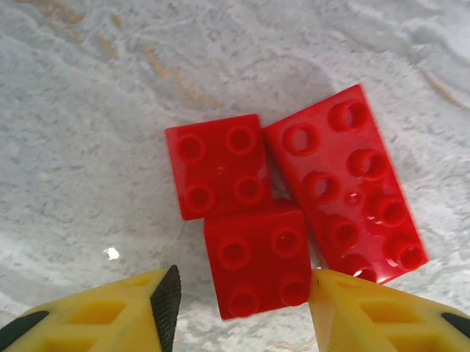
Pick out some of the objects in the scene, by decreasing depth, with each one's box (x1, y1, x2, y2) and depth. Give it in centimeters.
- red rectangular toy brick: [165, 114, 272, 220], 9.1 cm
- red rectangular toy brick: [204, 200, 311, 319], 9.1 cm
- red rectangular toy brick: [264, 85, 428, 283], 8.9 cm

